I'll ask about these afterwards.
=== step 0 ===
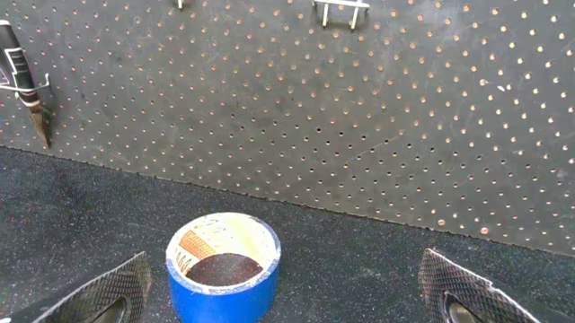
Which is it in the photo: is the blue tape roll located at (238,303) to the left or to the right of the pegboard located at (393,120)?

Left.

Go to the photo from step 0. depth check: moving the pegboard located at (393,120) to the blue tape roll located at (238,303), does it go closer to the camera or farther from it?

Closer.

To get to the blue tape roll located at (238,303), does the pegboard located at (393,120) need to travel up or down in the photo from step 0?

Down.

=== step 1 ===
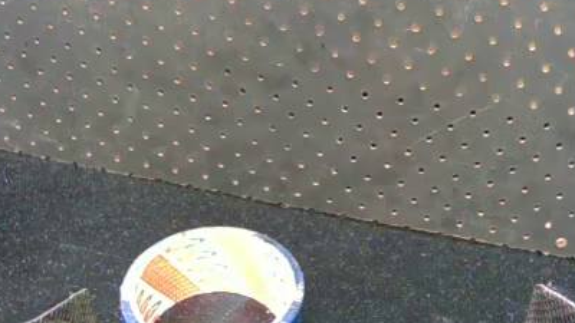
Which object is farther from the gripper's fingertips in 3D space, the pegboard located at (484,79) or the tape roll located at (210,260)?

The pegboard.

